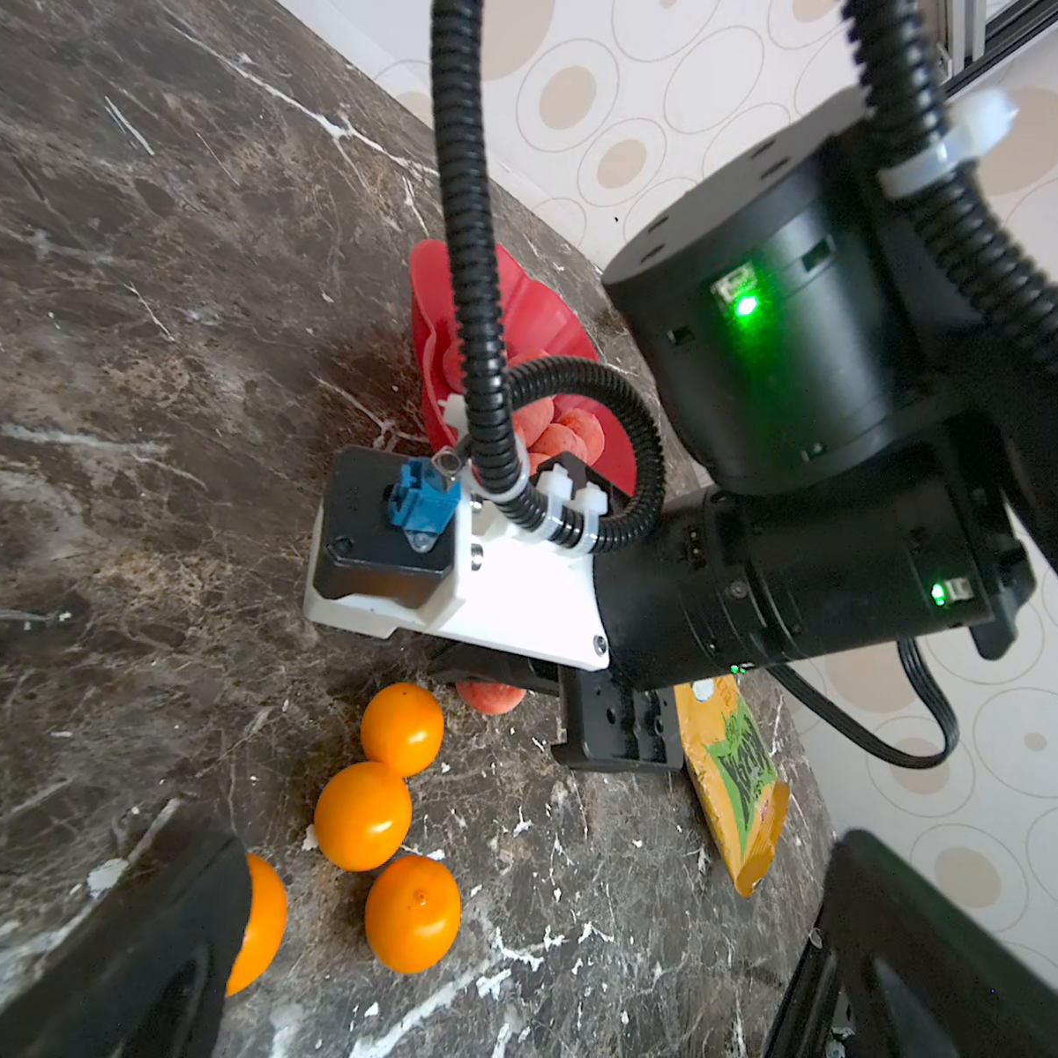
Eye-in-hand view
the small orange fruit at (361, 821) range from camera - 7.8 inches.
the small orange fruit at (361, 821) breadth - 1.3 inches.
